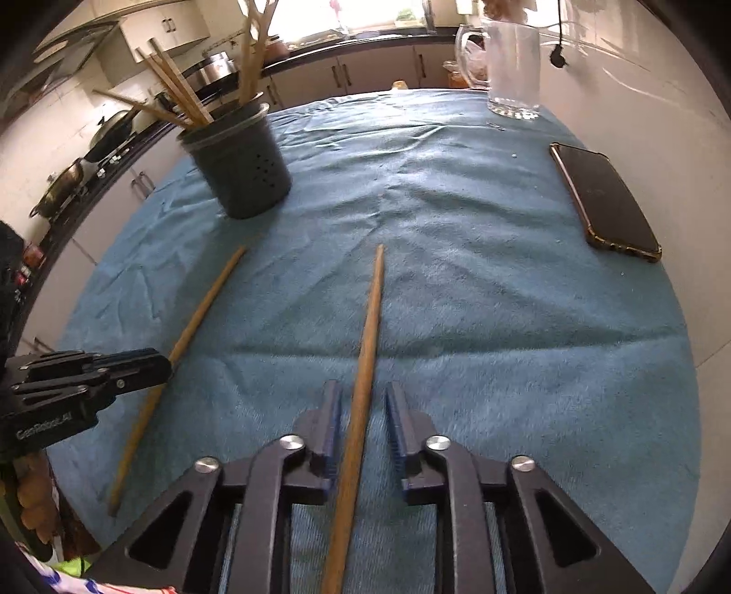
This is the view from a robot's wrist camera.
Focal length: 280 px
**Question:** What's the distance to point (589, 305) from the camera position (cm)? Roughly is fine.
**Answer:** 13

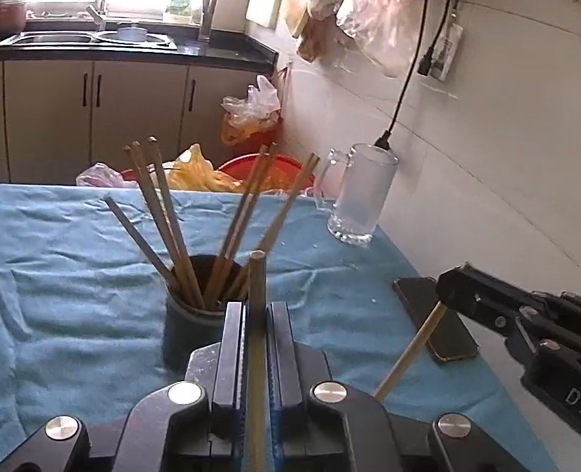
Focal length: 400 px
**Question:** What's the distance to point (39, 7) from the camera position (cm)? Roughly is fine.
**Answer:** 147

